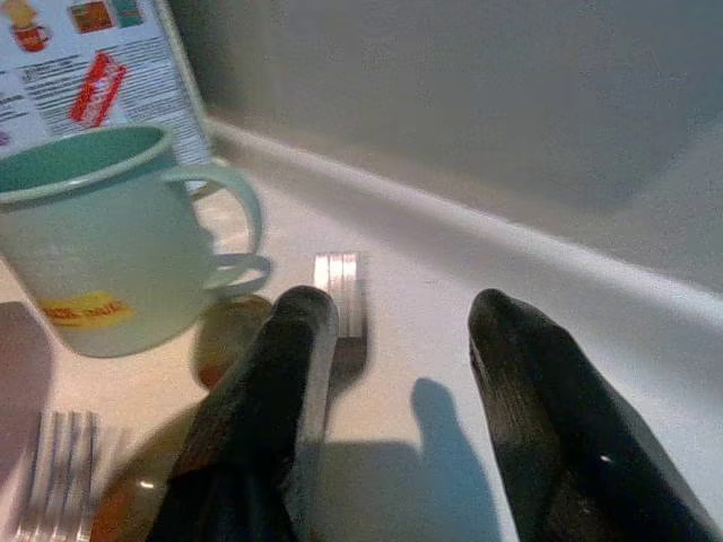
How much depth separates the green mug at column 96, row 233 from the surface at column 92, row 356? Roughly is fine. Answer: 30 mm.
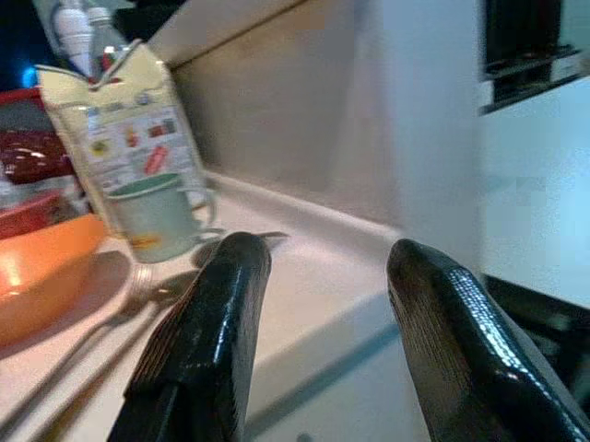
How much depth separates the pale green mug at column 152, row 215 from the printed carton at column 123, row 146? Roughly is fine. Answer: 94 mm.
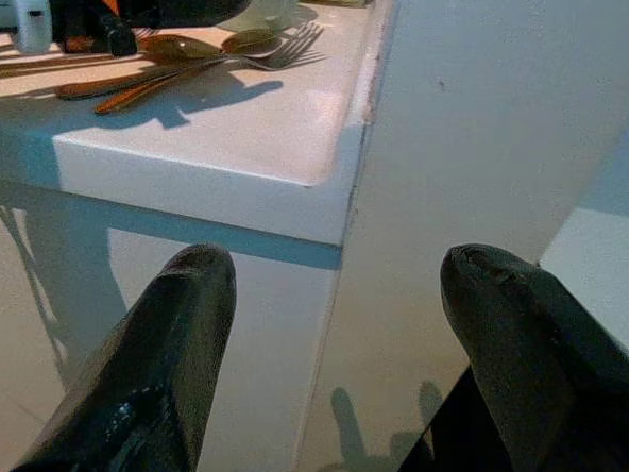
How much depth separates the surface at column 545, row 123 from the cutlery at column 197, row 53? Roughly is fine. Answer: 145 mm.
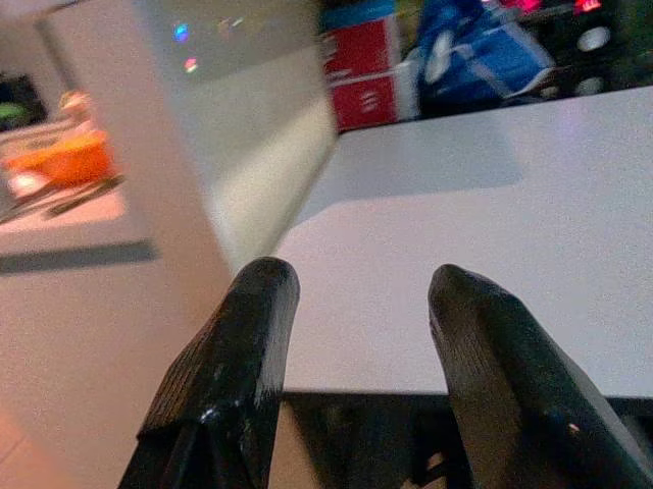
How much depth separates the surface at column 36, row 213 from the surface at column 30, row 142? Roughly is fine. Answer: 337 mm.
